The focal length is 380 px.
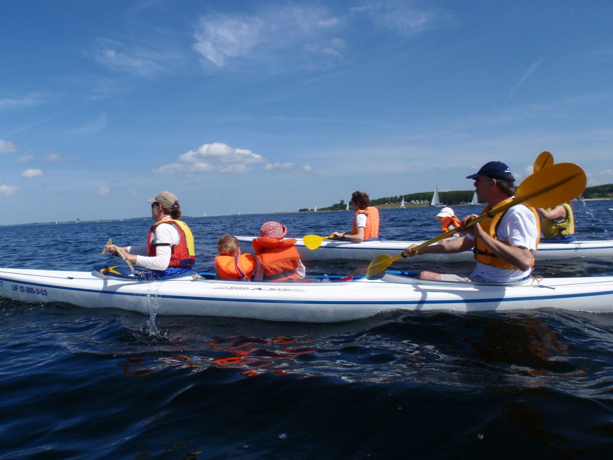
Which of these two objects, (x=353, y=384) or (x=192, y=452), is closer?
(x=192, y=452)

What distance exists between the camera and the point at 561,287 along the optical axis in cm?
432

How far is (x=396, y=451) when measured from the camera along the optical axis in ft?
7.15

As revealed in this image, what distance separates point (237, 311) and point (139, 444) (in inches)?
96.1

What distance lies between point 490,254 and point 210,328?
3.32 m

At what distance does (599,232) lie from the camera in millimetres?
13734

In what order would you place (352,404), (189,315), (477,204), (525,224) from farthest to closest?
(477,204) → (189,315) → (525,224) → (352,404)

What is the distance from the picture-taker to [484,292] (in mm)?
4246

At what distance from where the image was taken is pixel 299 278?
518cm

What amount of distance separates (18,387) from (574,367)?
4.62 m

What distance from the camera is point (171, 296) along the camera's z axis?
5.02 m

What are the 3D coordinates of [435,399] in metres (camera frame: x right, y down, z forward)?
(0.89, 1.18, 2.64)

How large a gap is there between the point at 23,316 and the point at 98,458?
4176 millimetres

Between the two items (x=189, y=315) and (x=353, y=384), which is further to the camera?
(x=189, y=315)

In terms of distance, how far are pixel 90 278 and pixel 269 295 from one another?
294cm

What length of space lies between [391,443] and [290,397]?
84 cm

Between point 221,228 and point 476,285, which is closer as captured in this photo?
point 476,285

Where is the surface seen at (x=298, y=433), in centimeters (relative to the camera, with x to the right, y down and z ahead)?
(-5, 128, 239)

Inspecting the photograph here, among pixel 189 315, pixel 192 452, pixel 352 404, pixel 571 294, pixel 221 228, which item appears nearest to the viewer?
pixel 192 452

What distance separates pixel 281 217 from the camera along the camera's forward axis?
66500mm

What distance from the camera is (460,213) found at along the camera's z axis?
1821 inches

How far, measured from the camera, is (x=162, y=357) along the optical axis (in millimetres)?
3707

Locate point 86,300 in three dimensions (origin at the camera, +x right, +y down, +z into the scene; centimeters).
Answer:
(-320, 102, 554)
